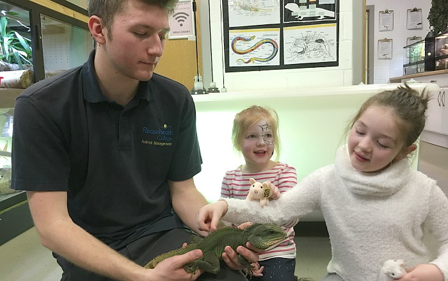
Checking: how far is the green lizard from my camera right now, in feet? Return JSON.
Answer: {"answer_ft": 4.3}
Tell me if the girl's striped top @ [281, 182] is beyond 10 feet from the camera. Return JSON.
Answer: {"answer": false}
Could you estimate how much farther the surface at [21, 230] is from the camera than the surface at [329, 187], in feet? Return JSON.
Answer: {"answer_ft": 3.1}
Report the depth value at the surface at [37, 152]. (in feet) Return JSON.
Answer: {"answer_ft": 4.1}
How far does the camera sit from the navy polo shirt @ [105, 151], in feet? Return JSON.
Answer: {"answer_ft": 4.3}
